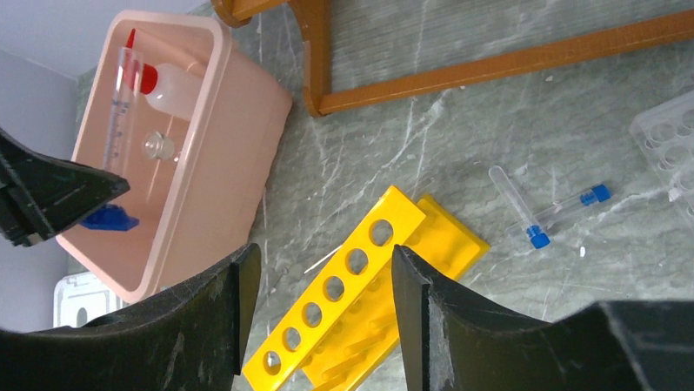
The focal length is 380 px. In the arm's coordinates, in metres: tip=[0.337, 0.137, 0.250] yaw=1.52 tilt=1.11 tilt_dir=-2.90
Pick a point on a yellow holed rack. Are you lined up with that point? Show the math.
Yellow holed rack: pixel (350, 340)
Going straight down, the gripper lands at: (460, 262)
Gap right in the picture ≈ -0.115 m
Gap up in the picture ≈ -0.078 m
Picture right, in the arm's axes = (cos(yaw), sin(yaw)) = (cos(1.52), sin(1.52)) = (0.051, 0.999)
Picture up, in the arm's axes = (-sin(yaw), cos(yaw)) = (-0.999, 0.051)
Move = gap right · picture right + gap up · picture up = -0.115 · (0.051, 0.999) + (-0.078) · (-0.999, 0.051) = (0.072, -0.119) m
New position = tip + move = (0.337, 0.137) + (0.072, -0.119) = (0.409, 0.018) m
Distance to move = √(0.072² + (-0.119)²) = 0.139 m
Lined up (within 0.02 m)? 0.139 ≥ 0.02, so no
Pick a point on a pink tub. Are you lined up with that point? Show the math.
Pink tub: pixel (193, 198)
Going straight down, the gripper lands at: (460, 262)
Gap right in the picture ≈ -0.229 m
Gap up in the picture ≈ 0.063 m
Picture right, in the arm's axes = (cos(yaw), sin(yaw)) = (cos(1.52), sin(1.52)) = (0.051, 0.999)
Picture up, in the arm's axes = (-sin(yaw), cos(yaw)) = (-0.999, 0.051)
Move = gap right · picture right + gap up · picture up = -0.229 · (0.051, 0.999) + 0.063 · (-0.999, 0.051) = (-0.075, -0.226) m
New position = tip + move = (0.337, 0.137) + (-0.075, -0.226) = (0.262, -0.089) m
Distance to move = √((-0.075)² + (-0.226)²) = 0.238 m
Lined up (within 0.02 m)? 0.238 ≥ 0.02, so no
